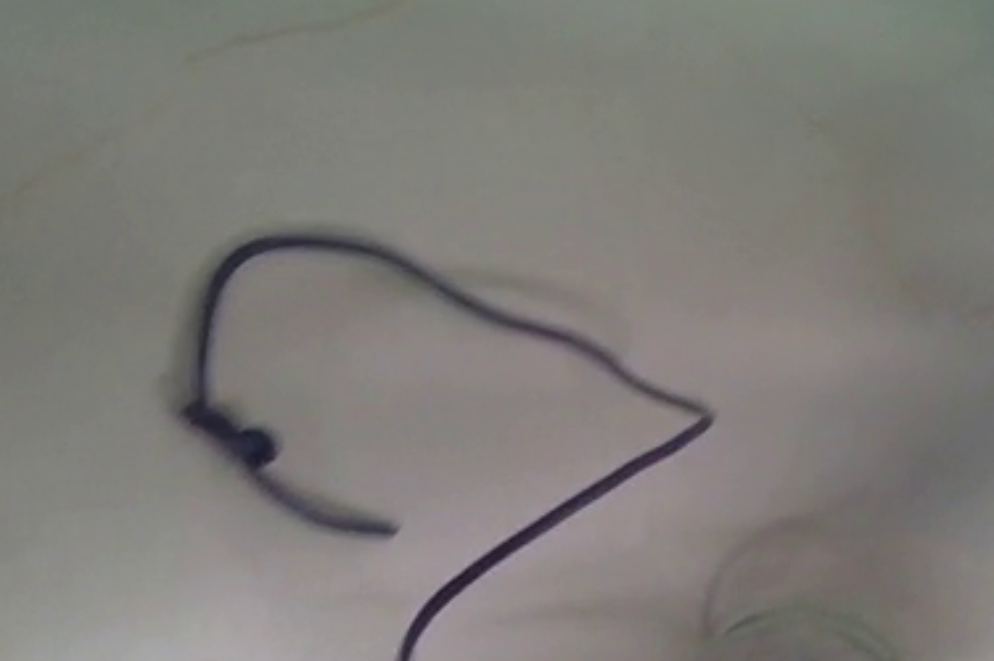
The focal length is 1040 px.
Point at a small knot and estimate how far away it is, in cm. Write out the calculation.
Pixel: (247, 442)
Opposite edges: (189, 403), (273, 458)
Span in pixels = sqrt((273 - 189)^2 + (458 - 403)^2) = 100 px
Actual span ≈ 1.3 cm
Distance from the camera = focal length * actual span / span in pixels = 1040 * 1.3 / 100 = 13.5 cm
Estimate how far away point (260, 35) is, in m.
0.135
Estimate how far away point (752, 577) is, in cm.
20.1
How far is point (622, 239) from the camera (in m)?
0.174
